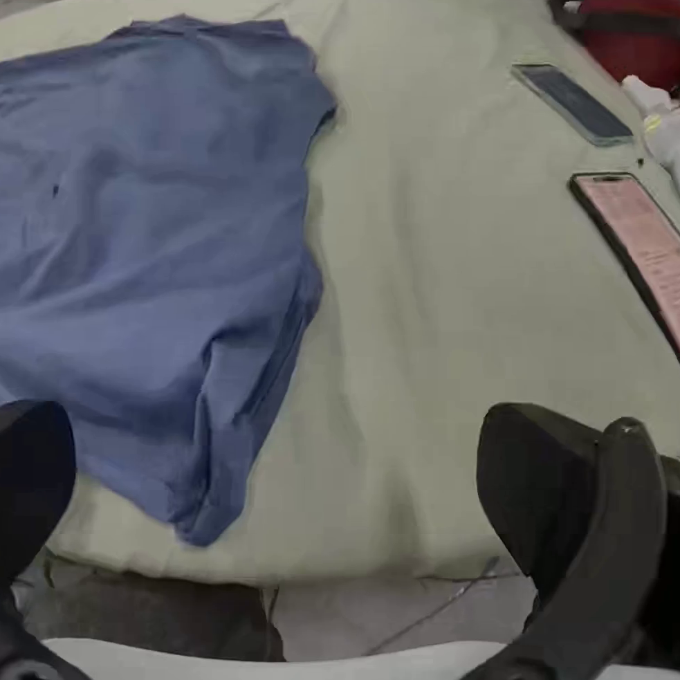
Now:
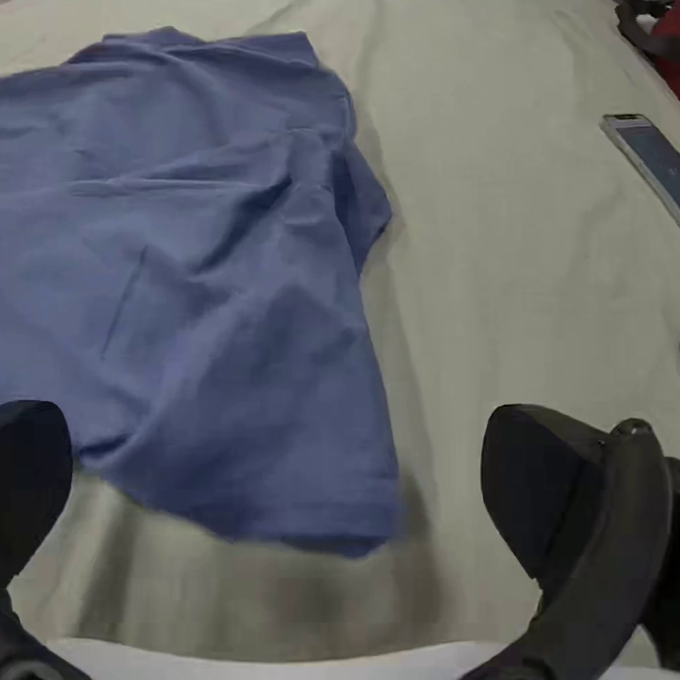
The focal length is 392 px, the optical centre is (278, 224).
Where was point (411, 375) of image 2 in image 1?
[356, 180]
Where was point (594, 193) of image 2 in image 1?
[496, 104]
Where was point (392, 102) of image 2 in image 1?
[348, 59]
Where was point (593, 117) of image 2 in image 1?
[505, 67]
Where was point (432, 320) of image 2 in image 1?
[369, 157]
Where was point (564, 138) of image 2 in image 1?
[477, 77]
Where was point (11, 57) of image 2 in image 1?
[43, 48]
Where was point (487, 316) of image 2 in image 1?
[407, 156]
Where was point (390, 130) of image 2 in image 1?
[345, 73]
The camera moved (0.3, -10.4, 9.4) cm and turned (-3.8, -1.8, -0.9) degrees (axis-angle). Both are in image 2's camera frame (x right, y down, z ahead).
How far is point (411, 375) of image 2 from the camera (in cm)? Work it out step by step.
In image 1: (356, 180)
Lens distortion: too large to triangulate
Depth by eye ≈ 14.5 cm
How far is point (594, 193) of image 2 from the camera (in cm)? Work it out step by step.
In image 1: (496, 104)
Lens distortion: too large to triangulate
Depth by eye ≈ 19.8 cm
